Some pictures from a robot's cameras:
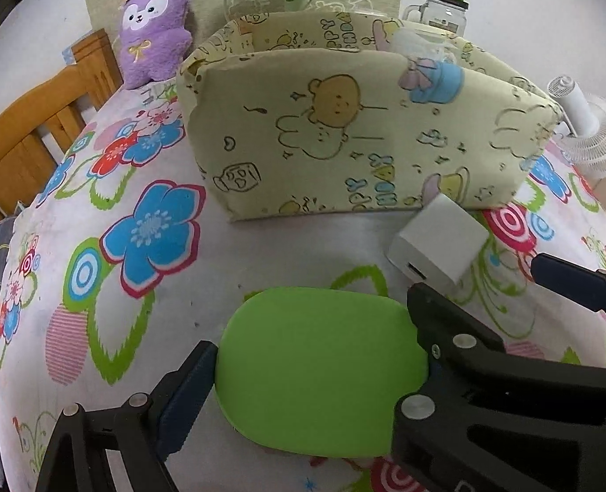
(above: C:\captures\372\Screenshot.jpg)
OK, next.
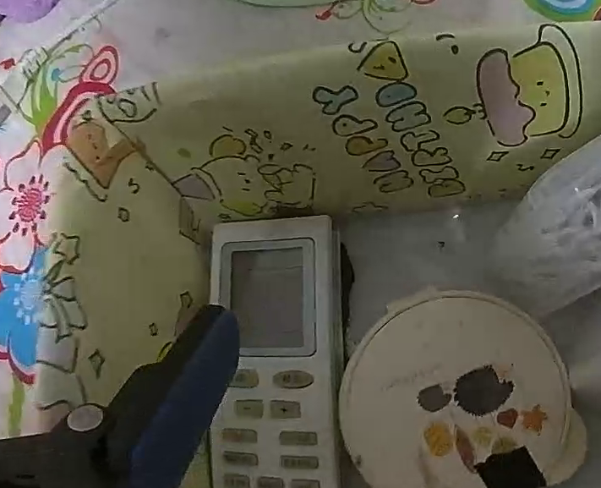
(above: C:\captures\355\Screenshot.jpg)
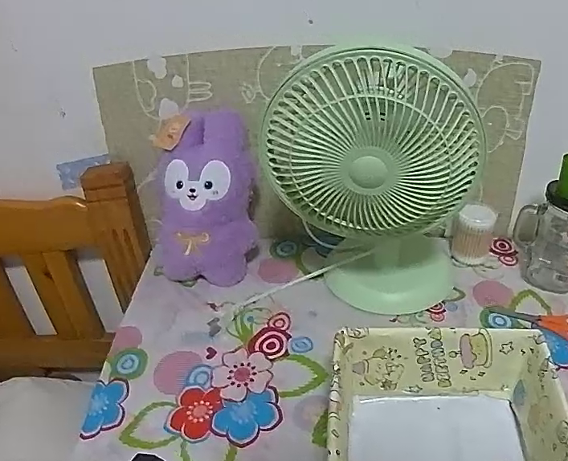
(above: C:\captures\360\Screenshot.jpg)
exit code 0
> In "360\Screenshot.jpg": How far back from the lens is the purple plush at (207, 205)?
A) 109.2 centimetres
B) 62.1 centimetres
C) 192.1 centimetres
B
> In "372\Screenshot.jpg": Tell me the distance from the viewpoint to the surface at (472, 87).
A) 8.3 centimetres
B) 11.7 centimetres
A
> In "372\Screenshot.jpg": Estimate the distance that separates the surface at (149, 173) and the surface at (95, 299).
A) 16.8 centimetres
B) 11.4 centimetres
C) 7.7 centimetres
B
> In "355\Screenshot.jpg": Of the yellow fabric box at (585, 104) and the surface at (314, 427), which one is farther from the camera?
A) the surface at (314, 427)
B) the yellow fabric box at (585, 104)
A
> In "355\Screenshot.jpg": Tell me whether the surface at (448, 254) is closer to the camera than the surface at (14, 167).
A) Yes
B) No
A
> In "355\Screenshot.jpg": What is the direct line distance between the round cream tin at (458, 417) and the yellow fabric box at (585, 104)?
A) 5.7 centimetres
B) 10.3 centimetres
B
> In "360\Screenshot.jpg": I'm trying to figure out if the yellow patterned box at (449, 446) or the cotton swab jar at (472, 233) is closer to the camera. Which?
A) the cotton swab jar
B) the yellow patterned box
B
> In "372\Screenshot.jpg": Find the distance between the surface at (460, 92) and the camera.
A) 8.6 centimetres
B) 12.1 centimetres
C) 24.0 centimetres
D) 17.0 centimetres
A
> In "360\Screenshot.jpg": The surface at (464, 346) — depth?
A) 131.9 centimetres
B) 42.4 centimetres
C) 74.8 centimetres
B
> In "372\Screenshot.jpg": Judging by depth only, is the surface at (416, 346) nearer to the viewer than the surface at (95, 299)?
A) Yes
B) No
A
